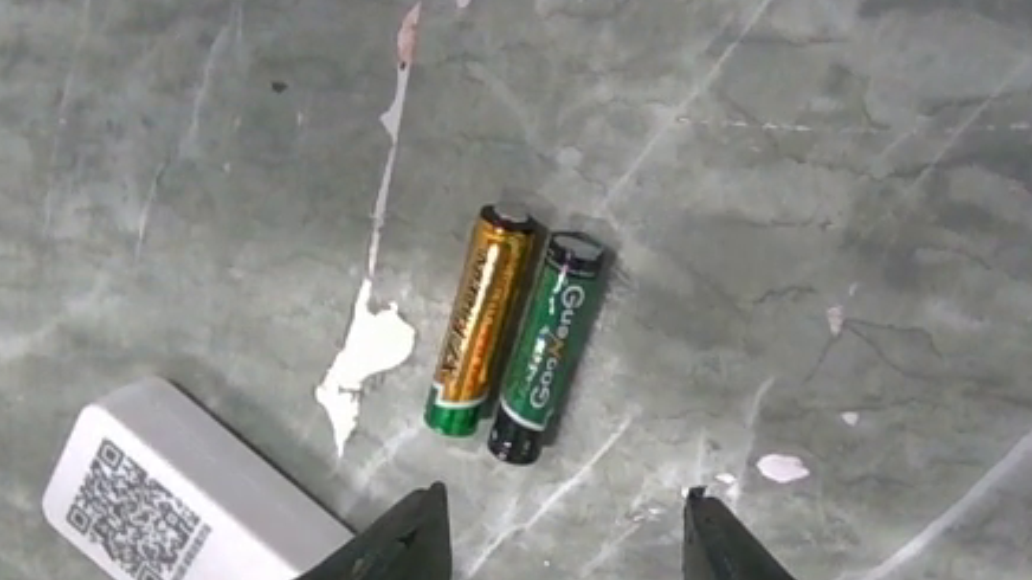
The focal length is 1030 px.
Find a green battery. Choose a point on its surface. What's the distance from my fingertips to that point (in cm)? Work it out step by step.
Where the fingertips would meet: pixel (560, 515), depth ≈ 14.9 cm
Green battery: pixel (564, 301), depth ≈ 17.4 cm
Forward = object depth − fingertip depth = 17.4 − 14.9 = 2.5 cm
Right of the fingertips ≈ 0.0 cm
Down from the fingertips ≈ -3.3 cm
Total distance = √(forward² + right² + down²) = √(2.5² + 0.0² + (-3.3)²) = 4.1 cm
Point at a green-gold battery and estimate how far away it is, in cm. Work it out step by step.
Location: (502, 230)
Edge pixels: (453, 434), (512, 207)
Apparent span = √((512 − 453)² + (434 − 207)²) = 235 px
Actual span ≈ 4.3 cm
Distance = focal length × actual span / apparent span = 1030 × 4.3 / 235 = 18.8 cm
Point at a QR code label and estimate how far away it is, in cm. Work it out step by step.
Location: (126, 510)
Edge pixels: (86, 478), (187, 567)
Apparent span = √((187 − 86)² + (567 − 478)²) = 135 px
Actual span ≈ 2.7 cm
Distance = focal length × actual span / apparent span = 1030 × 2.7 / 135 = 20.6 cm
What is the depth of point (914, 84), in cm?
15.4
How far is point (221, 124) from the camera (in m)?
0.19
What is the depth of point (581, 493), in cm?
19.5
